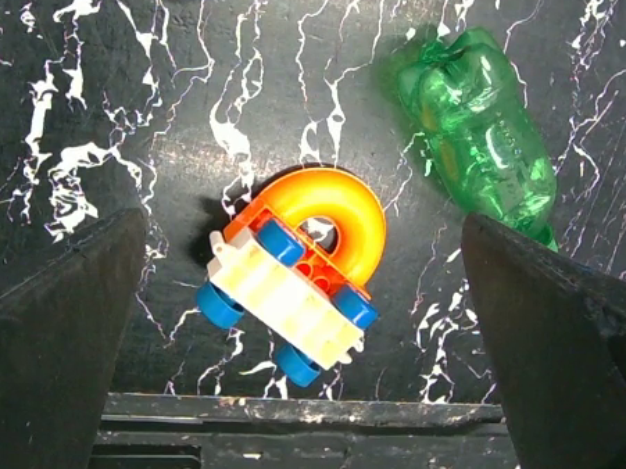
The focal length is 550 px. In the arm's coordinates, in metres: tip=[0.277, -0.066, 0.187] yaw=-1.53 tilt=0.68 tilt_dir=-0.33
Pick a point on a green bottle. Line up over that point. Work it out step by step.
Green bottle: at (460, 90)
Going straight down, the gripper lands at: (220, 118)
Error right in the picture ≈ 0.118 m
Error up in the picture ≈ 0.019 m
Picture right, in the arm's axes = (cos(yaw), sin(yaw)) = (cos(-1.53), sin(-1.53)) = (0.041, -0.999)
Picture up, in the arm's axes = (-sin(yaw), cos(yaw)) = (0.999, 0.041)
Move = error right * picture right + error up * picture up = 0.118 * (0.041, -0.999) + 0.019 * (0.999, 0.041) = (0.024, -0.117) m
Target = tip + move = (0.277, -0.066) + (0.024, -0.117) = (0.301, -0.183) m
Length of the move = sqrt(0.024^2 + (-0.117)^2) = 0.119 m
Already lined up (within 0.02 m)? 0.119 >= 0.02, so no
